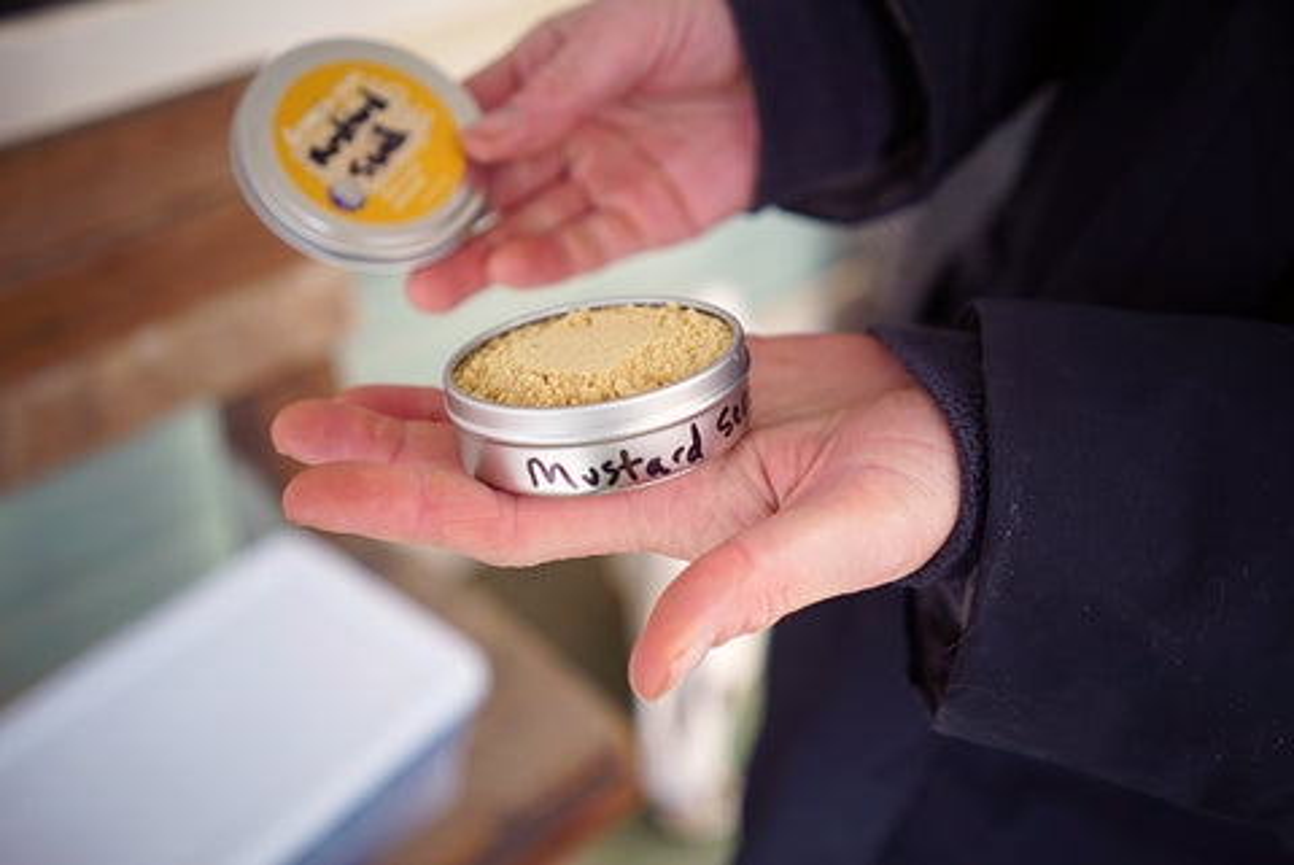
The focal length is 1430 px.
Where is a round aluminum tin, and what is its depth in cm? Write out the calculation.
Position in the image: (602, 424)
Edges: (459, 445), (748, 400)
Span in pixels = √((748 - 459)² + (445 - 400)²) = 292 px
Physical span ≈ 6.8 cm
Depth = focal length × physical span / span in pixels = 1430 × 6.8 / 292 = 33.3 cm
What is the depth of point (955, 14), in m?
0.400
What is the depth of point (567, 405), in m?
0.337
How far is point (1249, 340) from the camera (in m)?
0.313
